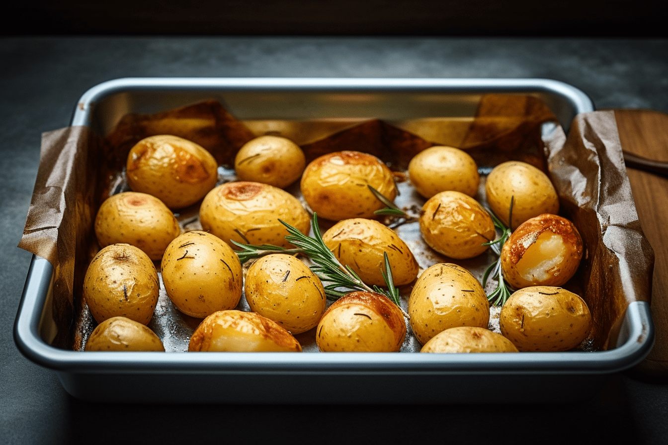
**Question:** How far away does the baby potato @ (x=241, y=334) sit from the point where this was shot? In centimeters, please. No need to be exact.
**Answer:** 45cm

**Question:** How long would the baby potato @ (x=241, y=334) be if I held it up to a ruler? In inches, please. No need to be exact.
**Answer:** 2in

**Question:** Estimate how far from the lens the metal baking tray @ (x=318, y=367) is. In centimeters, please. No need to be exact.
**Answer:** 44cm

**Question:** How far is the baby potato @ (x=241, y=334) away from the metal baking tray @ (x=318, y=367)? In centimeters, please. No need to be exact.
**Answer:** 4cm

